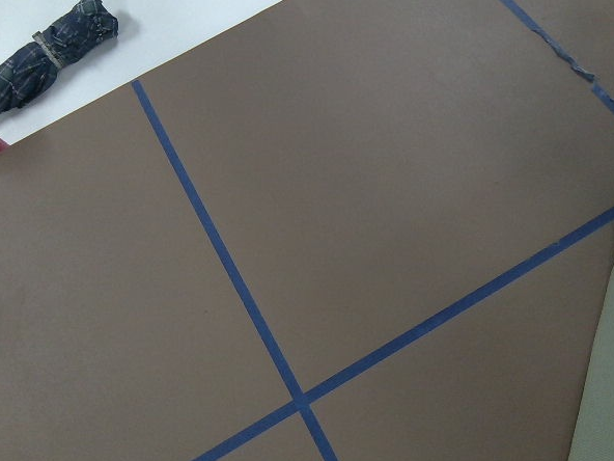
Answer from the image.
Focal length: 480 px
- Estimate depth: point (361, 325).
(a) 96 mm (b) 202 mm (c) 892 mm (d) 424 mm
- d
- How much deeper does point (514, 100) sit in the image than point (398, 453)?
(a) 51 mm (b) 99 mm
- b
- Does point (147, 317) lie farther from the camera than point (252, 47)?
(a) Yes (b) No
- b
